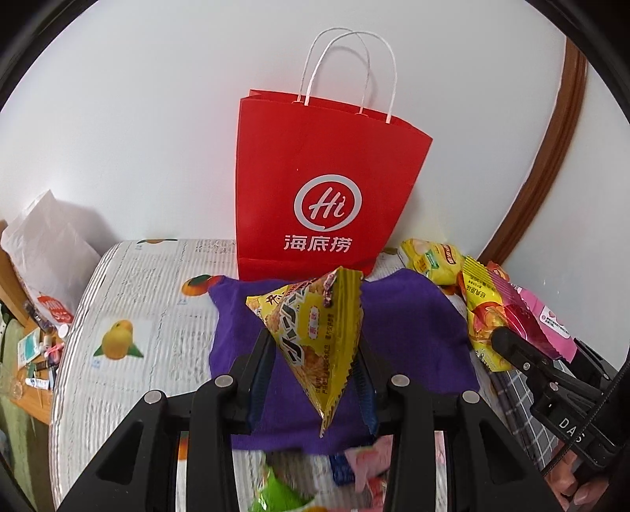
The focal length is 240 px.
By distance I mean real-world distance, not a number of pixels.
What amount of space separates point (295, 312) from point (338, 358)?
24 mm

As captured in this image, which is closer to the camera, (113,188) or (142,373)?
(142,373)

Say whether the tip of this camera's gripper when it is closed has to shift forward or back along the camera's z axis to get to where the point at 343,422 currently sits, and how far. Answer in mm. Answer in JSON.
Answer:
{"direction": "forward", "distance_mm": 95}

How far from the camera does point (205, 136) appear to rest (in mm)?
295

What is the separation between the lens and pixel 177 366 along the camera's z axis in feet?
0.842

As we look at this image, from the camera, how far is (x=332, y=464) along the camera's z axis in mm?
202

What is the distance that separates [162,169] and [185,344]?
27.8 centimetres

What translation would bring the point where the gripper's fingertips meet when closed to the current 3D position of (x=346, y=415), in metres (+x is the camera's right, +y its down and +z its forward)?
(0.042, 0.134, 0.120)

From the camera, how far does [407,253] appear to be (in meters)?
0.472

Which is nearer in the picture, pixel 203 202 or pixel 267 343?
pixel 267 343

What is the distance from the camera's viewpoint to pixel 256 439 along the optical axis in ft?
0.618

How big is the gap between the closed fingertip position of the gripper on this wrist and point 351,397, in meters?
0.191

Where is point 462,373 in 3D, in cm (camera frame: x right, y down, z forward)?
(21.9, 14.4, 27.9)

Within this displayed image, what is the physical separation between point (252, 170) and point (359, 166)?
12.2 centimetres

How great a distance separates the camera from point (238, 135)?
21.1 centimetres

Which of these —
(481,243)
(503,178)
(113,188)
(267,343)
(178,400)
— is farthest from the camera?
(481,243)

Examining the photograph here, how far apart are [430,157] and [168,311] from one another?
0.518 meters

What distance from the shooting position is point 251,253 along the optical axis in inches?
13.33

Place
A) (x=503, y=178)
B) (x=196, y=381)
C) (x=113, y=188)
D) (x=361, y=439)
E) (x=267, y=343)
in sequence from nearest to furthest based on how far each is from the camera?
(x=267, y=343) → (x=361, y=439) → (x=196, y=381) → (x=113, y=188) → (x=503, y=178)

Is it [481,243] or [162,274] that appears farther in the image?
[481,243]

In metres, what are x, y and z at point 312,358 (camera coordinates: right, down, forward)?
(0.000, 0.032, 0.086)

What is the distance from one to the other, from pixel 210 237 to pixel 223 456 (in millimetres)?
441

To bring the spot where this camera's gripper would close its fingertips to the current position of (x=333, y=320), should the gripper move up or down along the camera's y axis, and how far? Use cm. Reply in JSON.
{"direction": "up", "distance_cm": 1.8}

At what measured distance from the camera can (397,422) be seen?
63 mm

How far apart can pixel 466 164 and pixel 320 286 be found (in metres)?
0.498

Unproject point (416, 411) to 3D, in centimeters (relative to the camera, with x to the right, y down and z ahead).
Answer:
(3.2, 4.2, 6.0)

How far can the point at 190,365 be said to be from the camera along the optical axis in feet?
0.860
